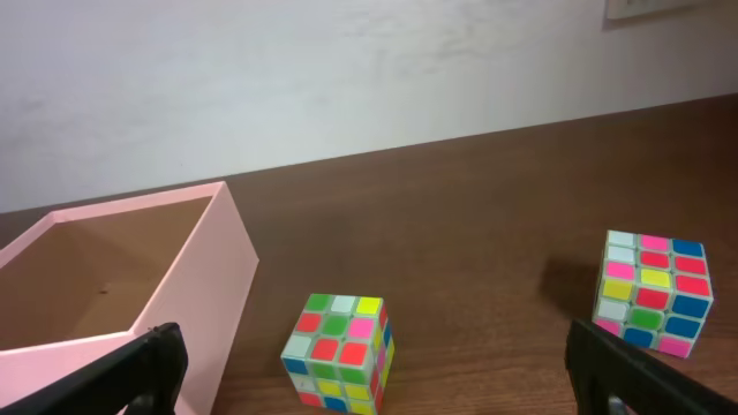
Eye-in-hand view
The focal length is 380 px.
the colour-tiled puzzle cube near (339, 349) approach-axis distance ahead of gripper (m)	0.101
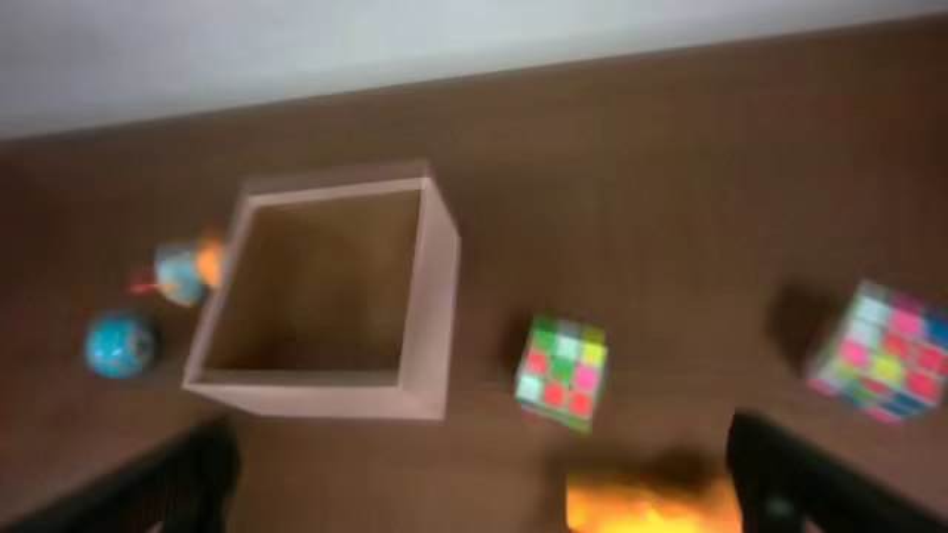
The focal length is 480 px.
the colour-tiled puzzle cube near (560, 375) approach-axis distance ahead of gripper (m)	0.216
